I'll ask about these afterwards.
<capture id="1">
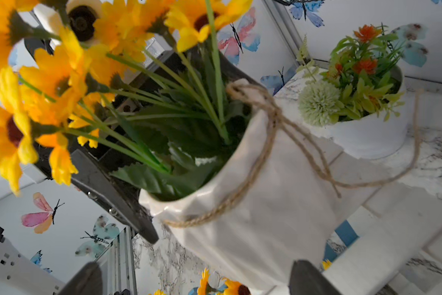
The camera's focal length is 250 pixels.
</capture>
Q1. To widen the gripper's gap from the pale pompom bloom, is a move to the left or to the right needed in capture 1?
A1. left

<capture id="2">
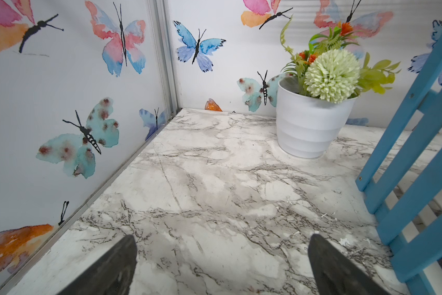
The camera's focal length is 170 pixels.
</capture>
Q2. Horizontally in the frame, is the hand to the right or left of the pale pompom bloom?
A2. left

